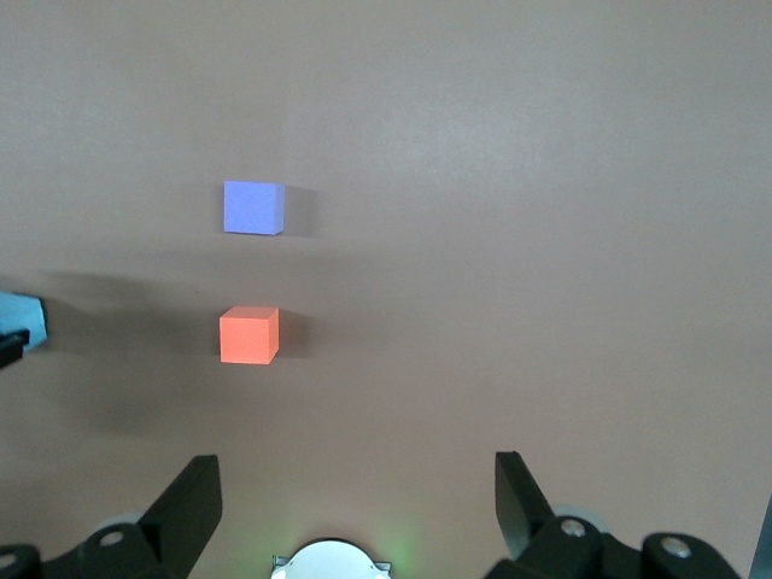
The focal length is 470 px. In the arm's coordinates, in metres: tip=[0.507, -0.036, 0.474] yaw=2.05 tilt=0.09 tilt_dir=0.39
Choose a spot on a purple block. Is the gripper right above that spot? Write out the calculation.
Purple block: at (253, 208)
Spot straight below the gripper: (380, 263)
Offset right in the picture: about -0.147 m
Offset up in the picture: about 0.077 m
Picture right, in the arm's axes = (cos(yaw), sin(yaw)) = (cos(2.05), sin(2.05)) = (-0.461, 0.887)
Picture up, in the arm's axes = (-sin(yaw), cos(yaw)) = (-0.887, -0.461)
Move = offset right * picture right + offset up * picture up = -0.147 * (-0.461, 0.887) + 0.077 * (-0.887, -0.461) = (-0.001, -0.166) m
Target = tip + move = (0.507, -0.036) + (-0.001, -0.166) = (0.506, -0.202) m
Distance to move = sqrt((-0.001)^2 + (-0.166)^2) = 0.166 m
Lined up (within 0.02 m)? 0.166 >= 0.02, so no
